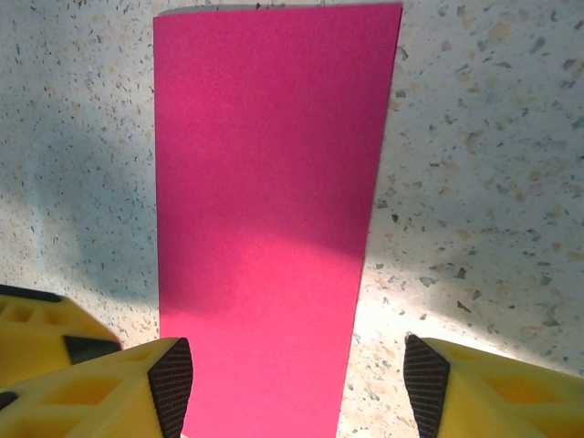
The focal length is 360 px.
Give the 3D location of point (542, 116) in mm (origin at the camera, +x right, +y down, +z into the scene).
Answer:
(60, -25, 85)

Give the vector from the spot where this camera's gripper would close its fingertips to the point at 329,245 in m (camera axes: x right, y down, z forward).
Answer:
(0.011, -0.027, 0.028)

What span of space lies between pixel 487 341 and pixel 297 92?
0.310 feet

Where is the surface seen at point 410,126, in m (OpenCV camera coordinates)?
(0.033, -0.027, 0.100)

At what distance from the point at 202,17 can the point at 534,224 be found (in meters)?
0.126

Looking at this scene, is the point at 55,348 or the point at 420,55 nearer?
the point at 420,55

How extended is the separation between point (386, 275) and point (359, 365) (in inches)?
1.44

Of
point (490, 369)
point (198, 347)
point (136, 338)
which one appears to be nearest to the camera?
point (490, 369)

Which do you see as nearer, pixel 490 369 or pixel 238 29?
pixel 490 369

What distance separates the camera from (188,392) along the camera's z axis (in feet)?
0.304

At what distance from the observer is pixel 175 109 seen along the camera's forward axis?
0.143 m

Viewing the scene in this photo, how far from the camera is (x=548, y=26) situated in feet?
0.265

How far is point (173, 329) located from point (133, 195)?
0.068 metres

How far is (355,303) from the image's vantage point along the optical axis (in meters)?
0.121

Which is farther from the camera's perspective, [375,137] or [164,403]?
[375,137]

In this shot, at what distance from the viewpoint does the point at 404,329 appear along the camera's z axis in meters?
0.114

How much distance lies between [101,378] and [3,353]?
0.316 ft

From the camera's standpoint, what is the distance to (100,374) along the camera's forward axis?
0.232 ft

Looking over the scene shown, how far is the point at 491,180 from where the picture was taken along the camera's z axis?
93 mm

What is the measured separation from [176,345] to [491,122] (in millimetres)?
96

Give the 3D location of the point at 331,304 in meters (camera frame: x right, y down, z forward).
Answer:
(0.013, 0.029, 0.126)

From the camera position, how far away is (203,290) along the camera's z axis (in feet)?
0.517

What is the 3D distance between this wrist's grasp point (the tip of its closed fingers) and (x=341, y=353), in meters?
0.041

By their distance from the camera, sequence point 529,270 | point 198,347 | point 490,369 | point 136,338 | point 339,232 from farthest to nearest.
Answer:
point 136,338 → point 198,347 → point 339,232 → point 529,270 → point 490,369

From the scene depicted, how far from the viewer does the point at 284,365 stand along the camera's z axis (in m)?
0.143

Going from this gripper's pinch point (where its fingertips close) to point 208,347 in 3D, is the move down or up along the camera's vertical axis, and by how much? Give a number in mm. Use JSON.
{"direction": "down", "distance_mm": 23}

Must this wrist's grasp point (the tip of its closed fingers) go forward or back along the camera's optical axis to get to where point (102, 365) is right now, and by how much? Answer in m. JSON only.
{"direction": "back", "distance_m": 0.019}
